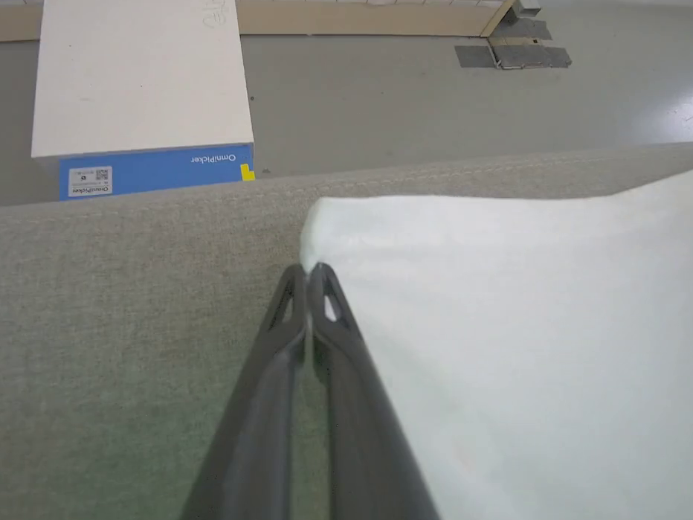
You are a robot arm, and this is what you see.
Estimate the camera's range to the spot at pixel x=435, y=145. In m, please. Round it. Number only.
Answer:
0.63
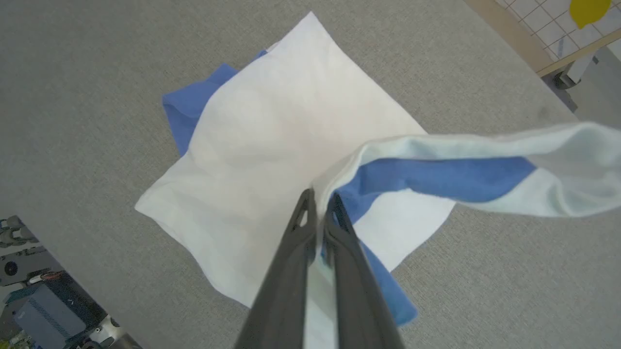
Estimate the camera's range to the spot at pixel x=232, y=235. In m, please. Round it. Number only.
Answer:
0.19
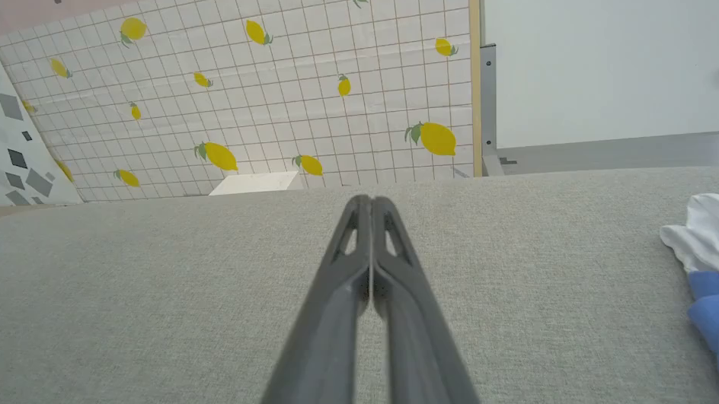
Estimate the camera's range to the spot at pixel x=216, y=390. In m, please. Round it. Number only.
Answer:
0.23
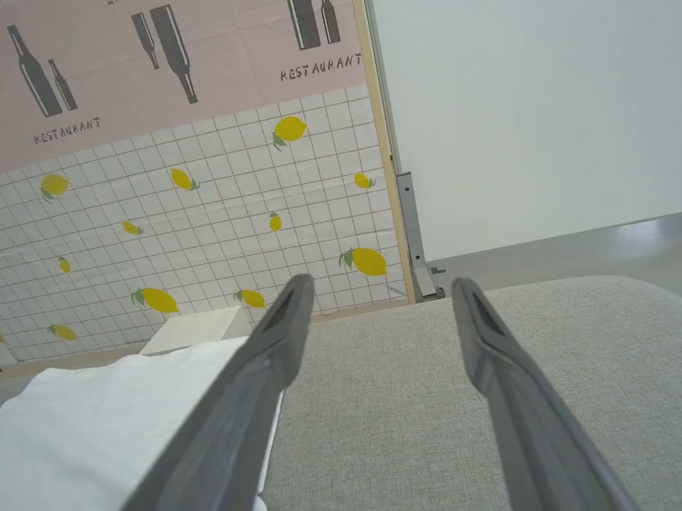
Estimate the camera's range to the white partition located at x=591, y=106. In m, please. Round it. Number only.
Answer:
0.87
